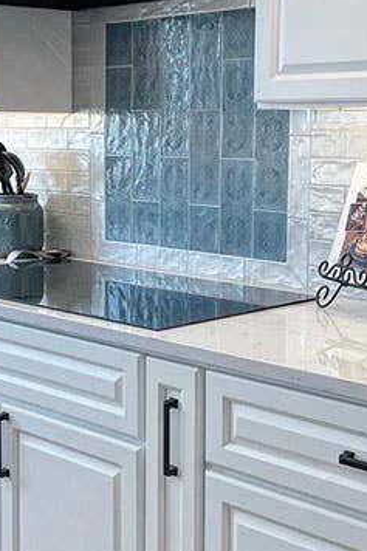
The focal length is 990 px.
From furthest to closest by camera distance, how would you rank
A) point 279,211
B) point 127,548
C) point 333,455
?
point 279,211 → point 127,548 → point 333,455

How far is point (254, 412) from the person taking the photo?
177cm

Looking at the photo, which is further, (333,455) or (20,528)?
(20,528)

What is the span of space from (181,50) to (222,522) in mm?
1276

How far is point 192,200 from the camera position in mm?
2609

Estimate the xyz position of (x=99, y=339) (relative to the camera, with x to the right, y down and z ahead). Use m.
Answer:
(-0.17, 0.13, 2.00)

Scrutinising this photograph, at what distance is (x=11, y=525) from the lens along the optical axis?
89.3 inches

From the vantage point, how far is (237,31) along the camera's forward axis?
2462 millimetres

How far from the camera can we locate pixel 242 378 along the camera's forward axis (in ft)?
5.83

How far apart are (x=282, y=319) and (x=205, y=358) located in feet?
1.08

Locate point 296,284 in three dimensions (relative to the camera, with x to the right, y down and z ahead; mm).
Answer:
(269, 19, 2411)

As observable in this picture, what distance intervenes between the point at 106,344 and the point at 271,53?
2.25 feet

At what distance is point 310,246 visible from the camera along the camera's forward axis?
2.38 metres

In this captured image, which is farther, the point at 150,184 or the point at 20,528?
the point at 150,184

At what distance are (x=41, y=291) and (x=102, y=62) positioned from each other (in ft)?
2.59

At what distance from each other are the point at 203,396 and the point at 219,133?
0.90 metres

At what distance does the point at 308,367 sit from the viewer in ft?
5.52

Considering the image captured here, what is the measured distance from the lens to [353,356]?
1763mm

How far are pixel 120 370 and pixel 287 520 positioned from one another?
45 cm

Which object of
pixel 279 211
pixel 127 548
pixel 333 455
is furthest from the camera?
pixel 279 211

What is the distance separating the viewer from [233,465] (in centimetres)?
182

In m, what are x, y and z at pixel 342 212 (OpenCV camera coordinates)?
(0.34, -0.14, 2.18)

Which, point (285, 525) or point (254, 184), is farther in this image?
point (254, 184)
